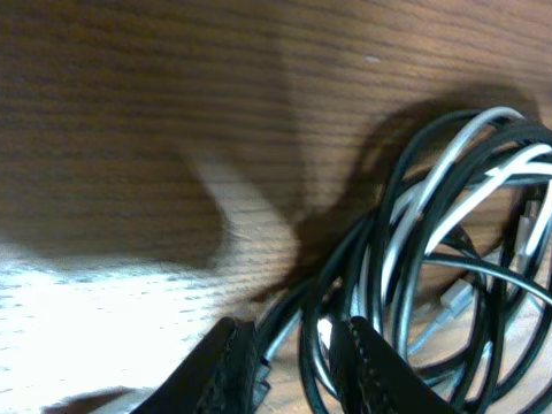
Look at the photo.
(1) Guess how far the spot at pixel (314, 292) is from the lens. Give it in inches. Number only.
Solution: 4.2
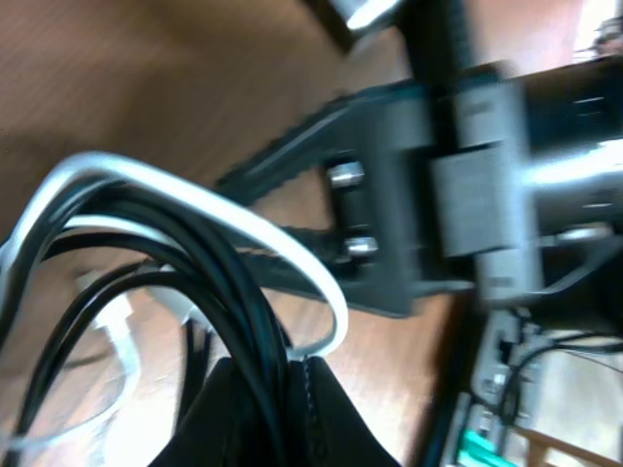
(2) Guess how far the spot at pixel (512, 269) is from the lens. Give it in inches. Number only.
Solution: 4.4
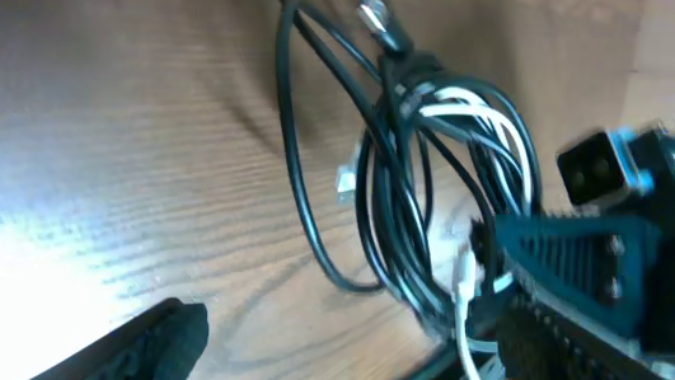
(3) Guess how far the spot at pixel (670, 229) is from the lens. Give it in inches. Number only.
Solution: 7.1
